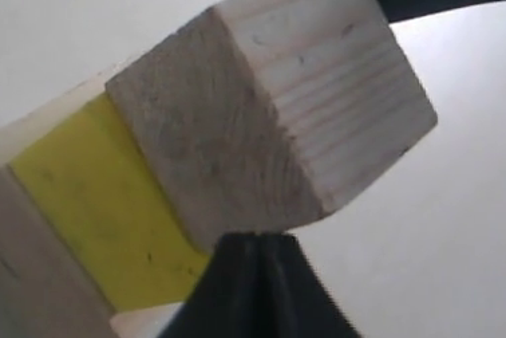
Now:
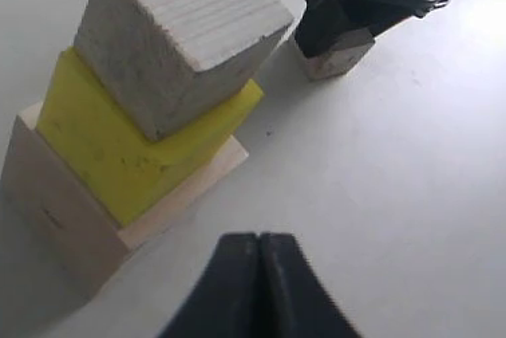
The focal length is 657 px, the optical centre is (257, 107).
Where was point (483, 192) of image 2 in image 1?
[457, 213]
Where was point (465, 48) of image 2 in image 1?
[452, 46]
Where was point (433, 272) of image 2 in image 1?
[405, 306]
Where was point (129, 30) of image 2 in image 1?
[223, 115]
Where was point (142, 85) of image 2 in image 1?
[219, 185]
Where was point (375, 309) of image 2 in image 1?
out of view
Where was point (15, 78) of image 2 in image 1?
out of view
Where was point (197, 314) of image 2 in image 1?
on the gripper
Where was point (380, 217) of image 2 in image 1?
[360, 242]
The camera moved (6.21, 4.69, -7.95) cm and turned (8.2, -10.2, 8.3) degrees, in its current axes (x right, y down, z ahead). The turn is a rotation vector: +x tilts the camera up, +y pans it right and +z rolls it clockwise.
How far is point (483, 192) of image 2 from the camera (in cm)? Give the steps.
Match in image 1: (457, 213)
Lens distortion: small
Without the rotation = (457, 213) rotated by (-8.2, 10.2, -8.3) degrees = (625, 282)
Parallax in x = 625 - 483 = 142 px
Pixels from centre = 625 - 257 = 368 px
Depth = (focal length * move right - pixels from centre * move ahead) / parallax = (657 * 6.21 - 368 * (-7.95)) / 142 = (4079.97 - (-2925.6)) / 142 = 7005.57 / 142 = 49.3 cm
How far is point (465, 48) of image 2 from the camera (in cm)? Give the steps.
Match in image 1: (452, 46)
Lens distortion: small
Without the rotation = (452, 46) rotated by (-8.2, 10.2, -8.3) degrees = (581, 101)
Parallax in x = 581 - 465 = 116 px
Pixels from centre = 581 - 257 = 324 px
Depth = (focal length * move right - pixels from centre * move ahead) / parallax = (657 * 6.21 - 324 * (-7.95)) / 116 = (4079.97 - (-2575.8)) / 116 = 6655.77 / 116 = 57.4 cm
